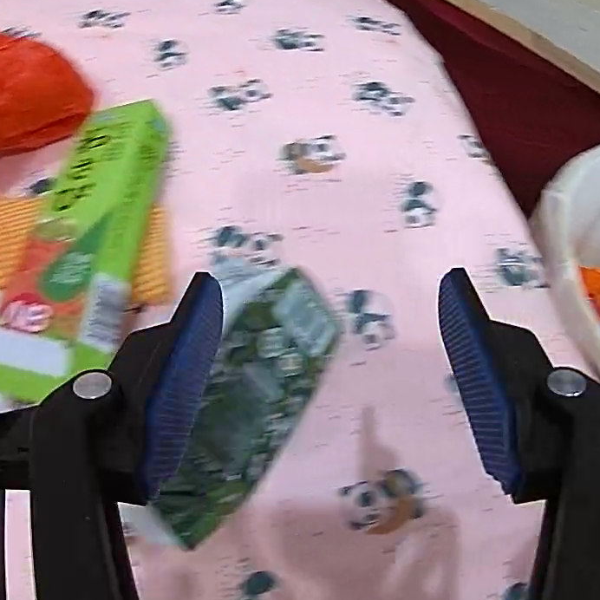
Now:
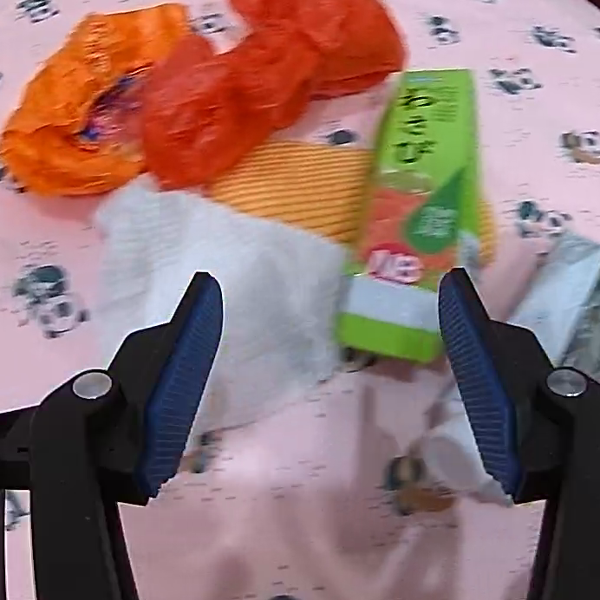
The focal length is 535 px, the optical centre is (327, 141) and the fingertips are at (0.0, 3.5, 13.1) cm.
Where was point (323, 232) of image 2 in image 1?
out of view
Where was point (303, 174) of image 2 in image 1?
out of view
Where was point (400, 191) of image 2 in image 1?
[47, 240]
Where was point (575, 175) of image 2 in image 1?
[294, 188]
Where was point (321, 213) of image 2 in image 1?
out of view
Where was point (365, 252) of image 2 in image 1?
[3, 305]
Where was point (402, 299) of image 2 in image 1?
[32, 348]
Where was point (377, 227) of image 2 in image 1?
[18, 278]
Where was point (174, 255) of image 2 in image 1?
out of view
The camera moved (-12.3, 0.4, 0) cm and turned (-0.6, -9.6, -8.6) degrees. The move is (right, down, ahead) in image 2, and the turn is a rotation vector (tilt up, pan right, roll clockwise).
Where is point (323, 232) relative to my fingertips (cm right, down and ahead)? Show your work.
Same point in image 1: out of view, so can't triangulate
Estimated depth ~ 23.0 cm
Right of the camera = (x - centre x) * depth / focal length = (323 - 327) * 23.0 / 535 = -0.2 cm
Down from the camera = (y - centre y) * depth / focal length = (232 - 141) * 23.0 / 535 = 3.9 cm
From the fingertips = (right, down, depth) - fingertips = (-0.2, 3.9, 23.0) - (0.0, 3.5, 13.1) = (-0.2, 0.4, 9.9) cm
If I closed now, would that point be between the fingertips? no
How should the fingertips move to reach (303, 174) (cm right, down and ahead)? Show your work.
Same point in image 1: out of view, so can't triangulate
Estimated depth ~ 25.3 cm
Right of the camera = (x - centre x) * depth / focal length = (303 - 327) * 25.3 / 535 = -1.1 cm
Down from the camera = (y - centre y) * depth / focal length = (174 - 141) * 25.3 / 535 = 1.6 cm
From the fingertips = (right, down, depth) - fingertips = (-1.1, 1.6, 25.3) - (0.0, 3.5, 13.1) = (-1.1, -1.9, 12.2) cm
If I closed now, would that point be between the fingertips? no
